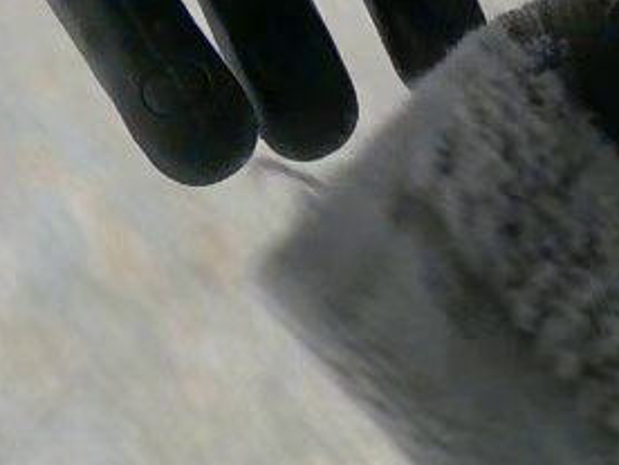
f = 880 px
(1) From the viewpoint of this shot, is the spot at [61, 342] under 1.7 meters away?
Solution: Yes
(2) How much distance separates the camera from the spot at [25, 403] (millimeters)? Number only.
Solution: 659
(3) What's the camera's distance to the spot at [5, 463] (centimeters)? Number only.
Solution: 65.4
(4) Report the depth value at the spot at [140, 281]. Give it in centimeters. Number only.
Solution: 67.2
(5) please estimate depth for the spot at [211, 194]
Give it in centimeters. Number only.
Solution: 68.1
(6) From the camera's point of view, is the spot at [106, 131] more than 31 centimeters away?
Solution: Yes
